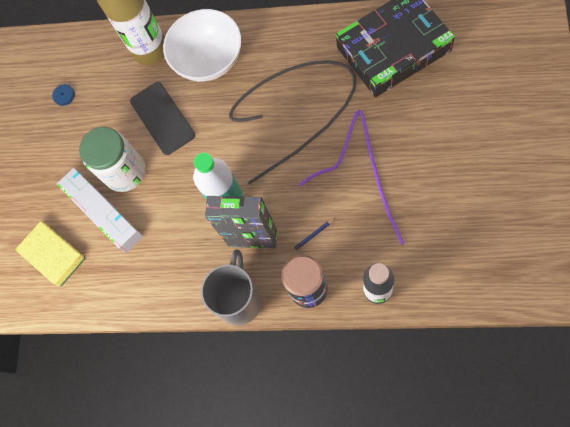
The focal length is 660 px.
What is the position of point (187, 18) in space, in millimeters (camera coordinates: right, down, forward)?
(-191, -383, 1284)

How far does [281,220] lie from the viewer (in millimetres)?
1188

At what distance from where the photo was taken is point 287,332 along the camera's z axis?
1.97 meters

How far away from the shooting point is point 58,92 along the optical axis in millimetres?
1316

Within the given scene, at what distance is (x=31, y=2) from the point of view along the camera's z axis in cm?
246.3

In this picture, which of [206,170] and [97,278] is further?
[97,278]

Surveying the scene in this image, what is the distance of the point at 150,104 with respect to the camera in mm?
1284

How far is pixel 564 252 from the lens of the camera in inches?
43.64

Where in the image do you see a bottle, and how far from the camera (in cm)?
(378, 283), 100.4 cm

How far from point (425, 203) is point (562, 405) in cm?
99.8

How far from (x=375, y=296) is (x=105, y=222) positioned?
50.4 centimetres

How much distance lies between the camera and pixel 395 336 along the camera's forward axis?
6.321 feet

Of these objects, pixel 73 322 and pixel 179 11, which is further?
pixel 179 11

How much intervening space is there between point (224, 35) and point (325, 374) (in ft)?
3.47

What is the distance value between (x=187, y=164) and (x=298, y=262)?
1.116ft

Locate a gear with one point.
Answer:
[63,95]

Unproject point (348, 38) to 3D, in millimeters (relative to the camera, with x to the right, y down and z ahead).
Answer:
(119, -327, 1227)

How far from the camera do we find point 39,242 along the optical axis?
3.939ft

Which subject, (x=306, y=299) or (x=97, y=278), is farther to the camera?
(x=97, y=278)
